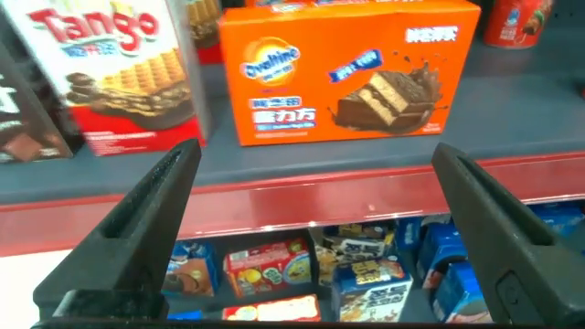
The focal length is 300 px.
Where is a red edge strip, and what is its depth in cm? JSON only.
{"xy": [344, 196], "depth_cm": 23.0}
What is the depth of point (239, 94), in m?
0.225
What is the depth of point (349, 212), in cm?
23.3
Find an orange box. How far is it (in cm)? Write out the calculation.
Position in the image: (344, 68)
Endpoints: (227, 77), (464, 63)
Span in the image = √((464 − 227)² + (77 − 63)²) = 237 px
True span ≈ 17.1 cm
Depth = focal length × true span / span in the image = 300 × 17.1 / 237 = 21.6 cm
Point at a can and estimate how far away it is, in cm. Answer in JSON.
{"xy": [518, 16], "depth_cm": 38.7}
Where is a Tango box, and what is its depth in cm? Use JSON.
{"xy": [111, 47], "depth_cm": 20.4}
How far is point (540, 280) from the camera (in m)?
0.068
